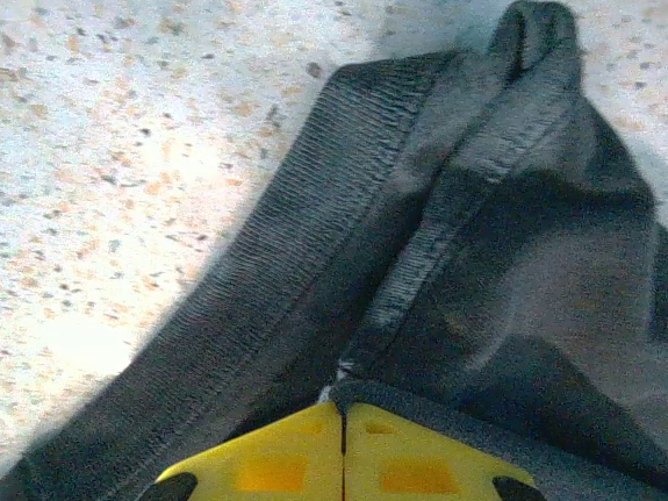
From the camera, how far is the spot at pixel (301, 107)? Roughly 11.6 cm.
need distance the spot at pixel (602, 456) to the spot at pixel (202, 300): Roughly 11.8 cm.
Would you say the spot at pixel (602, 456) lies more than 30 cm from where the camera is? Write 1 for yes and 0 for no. 0
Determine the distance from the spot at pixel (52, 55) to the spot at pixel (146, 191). Roughly 3.7 cm.
